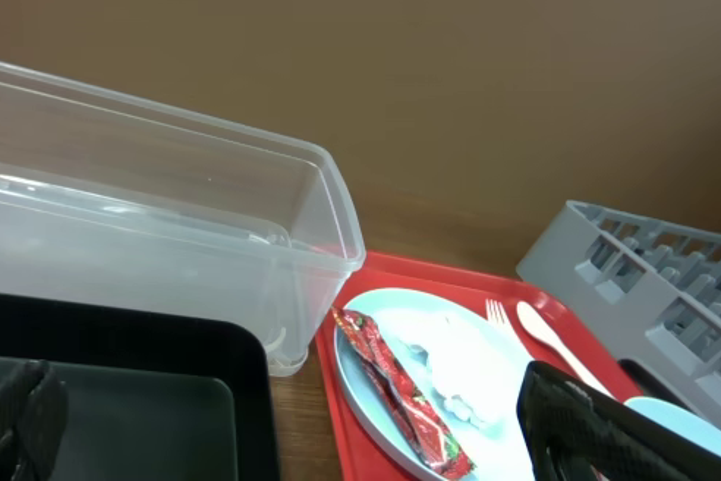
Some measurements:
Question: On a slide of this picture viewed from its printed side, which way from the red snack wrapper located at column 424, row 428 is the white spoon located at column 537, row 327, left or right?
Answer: right

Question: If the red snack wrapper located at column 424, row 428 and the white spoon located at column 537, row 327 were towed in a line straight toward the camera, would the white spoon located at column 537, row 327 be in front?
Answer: no

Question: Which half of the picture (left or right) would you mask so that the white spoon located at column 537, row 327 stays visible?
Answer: left

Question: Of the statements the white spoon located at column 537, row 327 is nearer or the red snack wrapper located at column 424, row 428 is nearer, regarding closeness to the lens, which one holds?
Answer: the red snack wrapper is nearer

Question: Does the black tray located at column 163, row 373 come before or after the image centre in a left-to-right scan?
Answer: before

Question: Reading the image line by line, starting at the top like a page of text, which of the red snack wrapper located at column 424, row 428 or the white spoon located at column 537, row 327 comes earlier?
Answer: the white spoon

